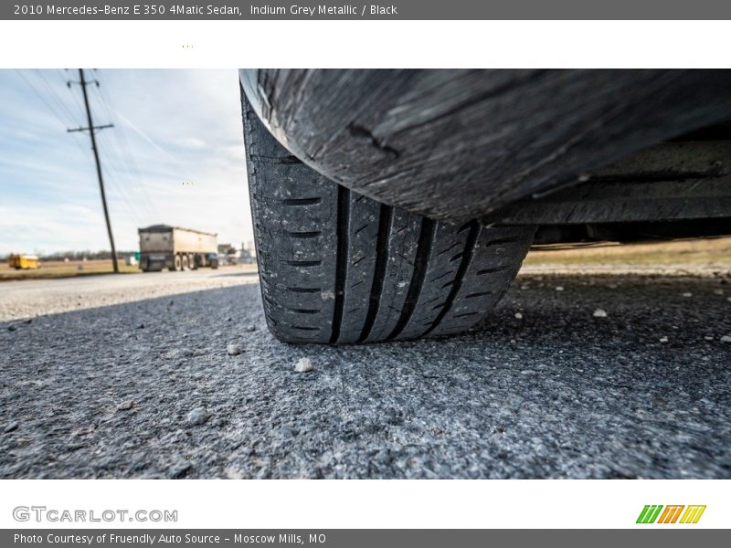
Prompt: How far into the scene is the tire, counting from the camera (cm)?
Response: 38.6 centimetres

